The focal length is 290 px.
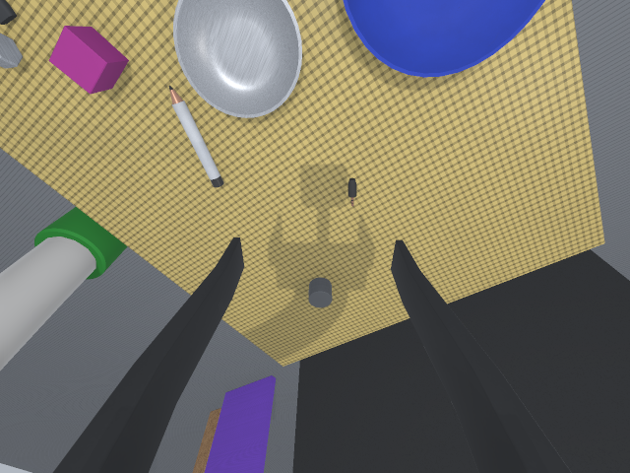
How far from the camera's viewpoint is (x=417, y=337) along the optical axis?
528 millimetres

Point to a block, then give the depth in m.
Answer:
(88, 58), 0.247 m

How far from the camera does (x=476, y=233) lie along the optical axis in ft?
1.264

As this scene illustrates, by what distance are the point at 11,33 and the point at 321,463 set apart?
2.176 ft

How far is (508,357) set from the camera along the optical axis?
1.391ft

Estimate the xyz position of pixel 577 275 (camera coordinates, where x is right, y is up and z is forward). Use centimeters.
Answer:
(40.8, -6.0, 44.8)

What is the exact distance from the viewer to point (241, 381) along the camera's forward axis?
75.08 inches

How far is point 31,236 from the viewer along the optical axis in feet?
4.101

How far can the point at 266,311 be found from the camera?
0.483 metres

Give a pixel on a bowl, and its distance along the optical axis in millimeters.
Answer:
[239, 52], 270 millimeters

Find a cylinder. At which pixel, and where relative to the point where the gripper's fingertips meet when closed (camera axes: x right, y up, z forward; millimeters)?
(320, 293), offset (6, -70, 234)

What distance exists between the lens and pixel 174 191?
0.358 metres

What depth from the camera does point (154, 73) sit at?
0.284 meters

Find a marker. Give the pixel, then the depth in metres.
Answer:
[196, 138], 0.308 metres

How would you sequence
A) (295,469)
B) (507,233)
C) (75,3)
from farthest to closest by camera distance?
(295,469)
(507,233)
(75,3)

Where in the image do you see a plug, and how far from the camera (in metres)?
(351,189), 0.341 metres

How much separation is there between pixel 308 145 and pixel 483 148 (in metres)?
0.195

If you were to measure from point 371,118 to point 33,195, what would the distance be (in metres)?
1.435

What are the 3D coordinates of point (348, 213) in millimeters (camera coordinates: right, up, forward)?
(44, 30, 371)

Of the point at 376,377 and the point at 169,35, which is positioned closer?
the point at 169,35

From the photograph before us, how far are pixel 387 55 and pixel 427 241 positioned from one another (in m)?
0.239
